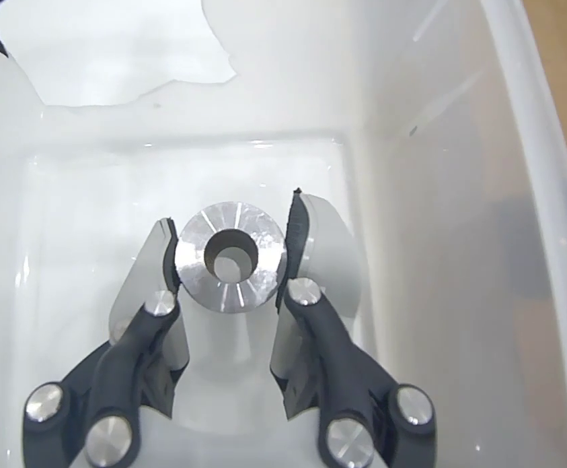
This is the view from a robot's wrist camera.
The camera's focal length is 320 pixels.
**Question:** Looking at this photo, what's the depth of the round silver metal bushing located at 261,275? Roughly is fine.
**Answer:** Approximately 11cm.

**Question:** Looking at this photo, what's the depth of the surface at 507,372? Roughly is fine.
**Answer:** Approximately 9cm.

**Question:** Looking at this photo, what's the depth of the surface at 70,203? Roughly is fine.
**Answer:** Approximately 15cm.

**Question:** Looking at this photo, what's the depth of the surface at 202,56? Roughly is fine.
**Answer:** Approximately 11cm.

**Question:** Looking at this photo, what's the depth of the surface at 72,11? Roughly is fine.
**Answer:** Approximately 8cm.

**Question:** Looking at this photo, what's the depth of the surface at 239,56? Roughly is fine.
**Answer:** Approximately 11cm.

